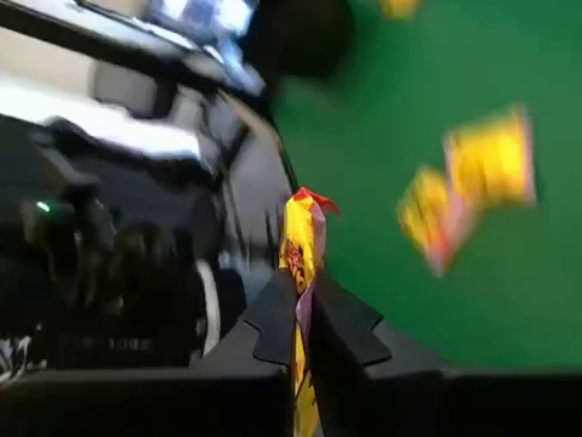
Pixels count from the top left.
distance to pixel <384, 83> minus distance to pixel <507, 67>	14.5 cm
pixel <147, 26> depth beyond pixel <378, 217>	14.2 cm
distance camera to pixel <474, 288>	38.5 cm
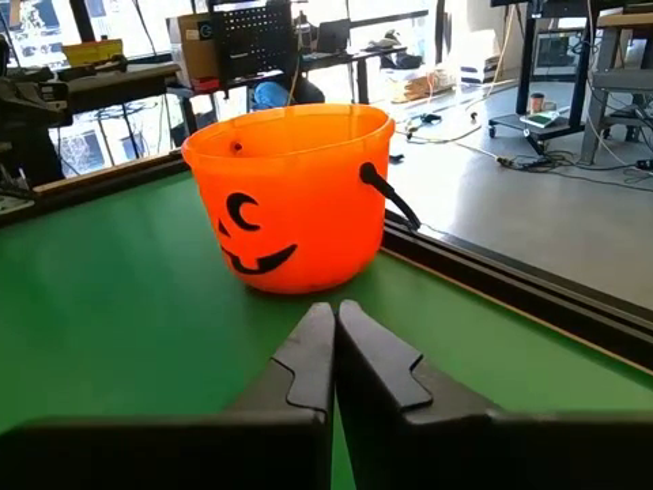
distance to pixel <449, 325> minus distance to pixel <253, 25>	-219.0 cm
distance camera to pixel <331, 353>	7.5 cm
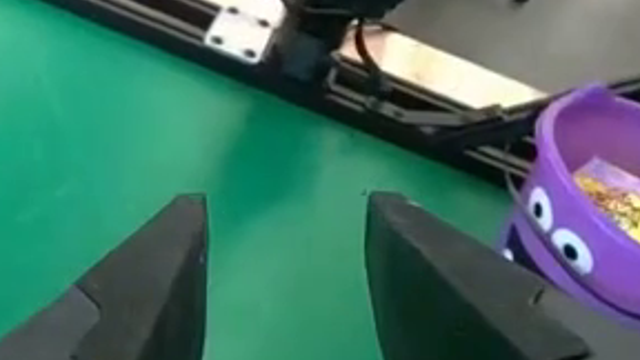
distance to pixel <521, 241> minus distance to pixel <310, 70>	-12.6 cm
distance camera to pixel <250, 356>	43.6 cm
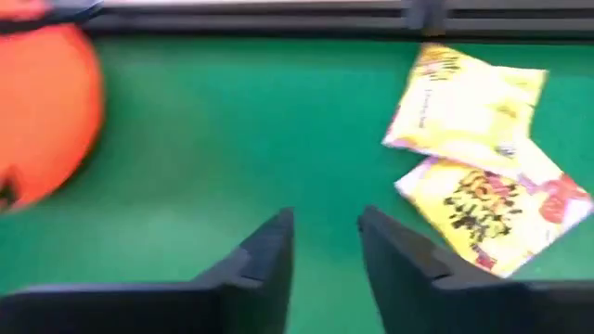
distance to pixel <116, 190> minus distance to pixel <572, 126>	4.6 cm
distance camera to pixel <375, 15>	19.8 cm
